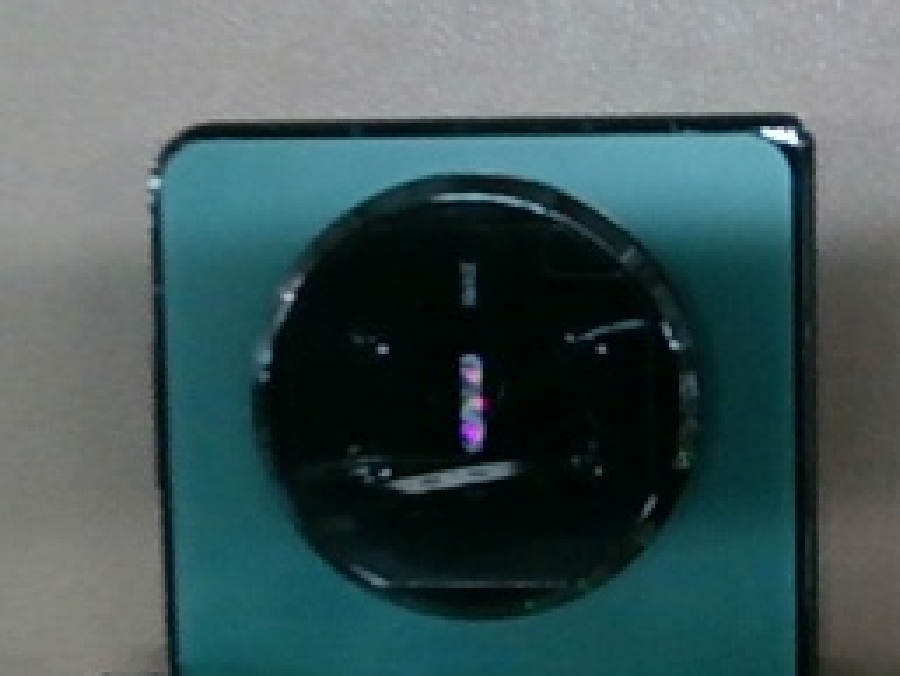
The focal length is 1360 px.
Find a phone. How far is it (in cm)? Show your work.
Location: (488, 569)
Edges: (168, 574), (813, 568)
Span in pixels = √((813 − 168)² + (574 − 568)²) = 645 px
Physical span ≈ 6.5 cm
Distance from the camera = focal length × physical span ÷ span in pixels = 1360 × 6.5 ÷ 645 = 13.7 cm
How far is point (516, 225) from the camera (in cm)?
12.7
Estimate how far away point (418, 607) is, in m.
0.13
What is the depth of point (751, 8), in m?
0.15
